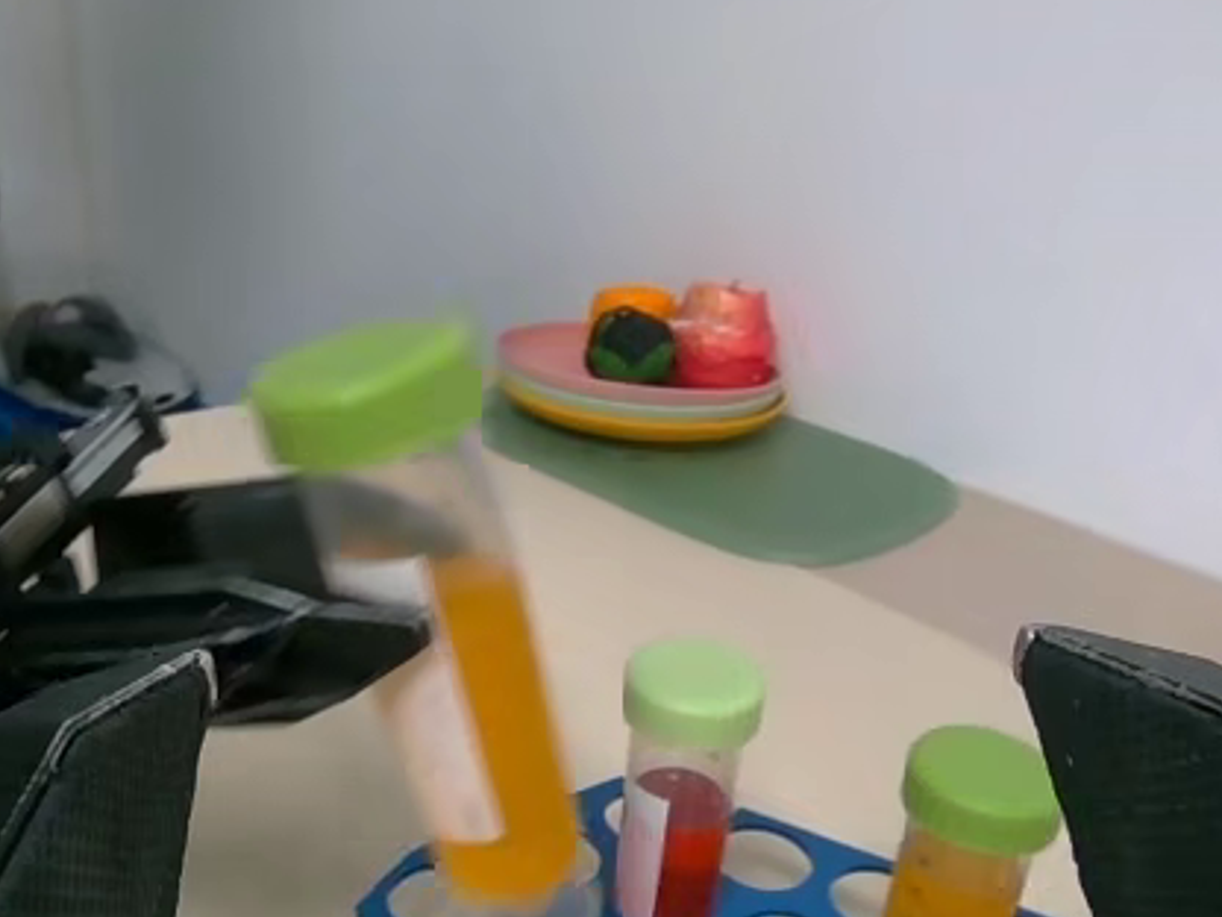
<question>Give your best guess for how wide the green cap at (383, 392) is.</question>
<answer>The width of the green cap at (383, 392) is 3.3 cm.</answer>
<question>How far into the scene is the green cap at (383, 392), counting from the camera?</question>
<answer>The green cap at (383, 392) lies at roughly 16.5 cm from the camera.</answer>
